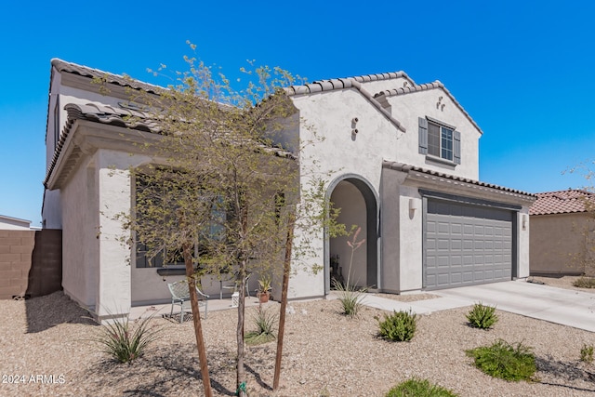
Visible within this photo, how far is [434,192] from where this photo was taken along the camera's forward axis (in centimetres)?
1127

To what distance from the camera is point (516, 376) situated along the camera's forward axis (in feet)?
15.8

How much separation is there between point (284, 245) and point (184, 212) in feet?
4.37

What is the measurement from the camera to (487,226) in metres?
13.3

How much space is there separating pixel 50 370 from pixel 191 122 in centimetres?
415

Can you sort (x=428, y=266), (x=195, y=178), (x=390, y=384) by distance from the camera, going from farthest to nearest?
(x=428, y=266) > (x=390, y=384) > (x=195, y=178)

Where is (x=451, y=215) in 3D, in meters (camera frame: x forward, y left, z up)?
(11.98, -5.35, -0.58)

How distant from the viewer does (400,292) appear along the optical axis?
10.2 meters

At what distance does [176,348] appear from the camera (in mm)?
5516

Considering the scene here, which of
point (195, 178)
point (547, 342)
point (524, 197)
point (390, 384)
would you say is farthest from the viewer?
point (524, 197)

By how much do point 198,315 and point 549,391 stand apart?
4591 mm

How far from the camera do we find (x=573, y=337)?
6730 mm

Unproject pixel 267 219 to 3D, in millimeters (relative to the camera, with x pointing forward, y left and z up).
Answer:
(3994, 351, -248)

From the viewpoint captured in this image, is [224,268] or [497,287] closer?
[224,268]

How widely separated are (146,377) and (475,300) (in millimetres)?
8871

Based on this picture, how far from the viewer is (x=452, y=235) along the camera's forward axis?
11.9 m

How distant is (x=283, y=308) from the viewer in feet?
14.6

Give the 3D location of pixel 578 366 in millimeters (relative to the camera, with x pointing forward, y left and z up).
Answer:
(5328, -4353, -2605)

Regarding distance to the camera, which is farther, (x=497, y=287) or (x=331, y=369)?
(x=497, y=287)

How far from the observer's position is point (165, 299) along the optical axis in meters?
8.81

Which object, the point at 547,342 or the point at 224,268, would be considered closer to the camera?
the point at 224,268

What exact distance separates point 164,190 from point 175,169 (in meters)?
0.35

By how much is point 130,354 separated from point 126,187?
322cm
